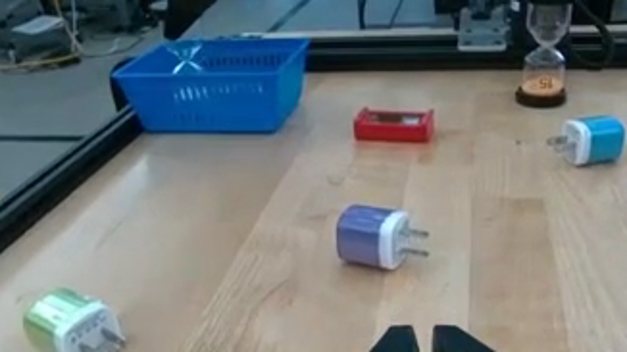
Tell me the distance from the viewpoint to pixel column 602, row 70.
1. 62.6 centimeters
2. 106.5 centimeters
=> 1. 62.6 centimeters
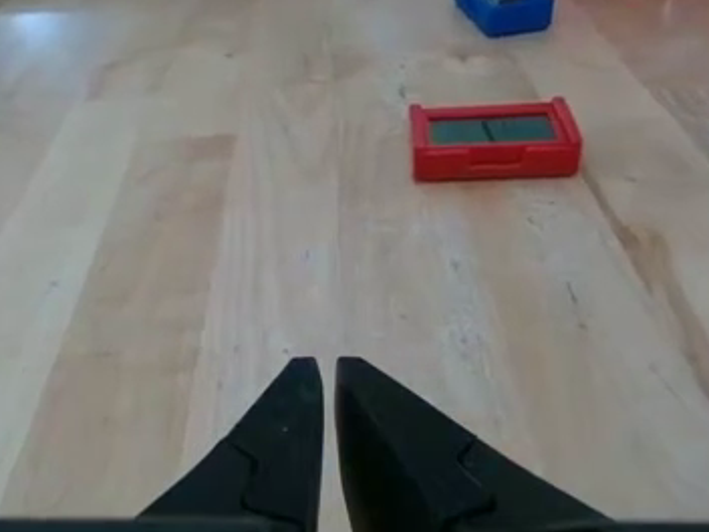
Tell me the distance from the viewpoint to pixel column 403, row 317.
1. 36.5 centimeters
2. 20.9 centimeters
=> 2. 20.9 centimeters
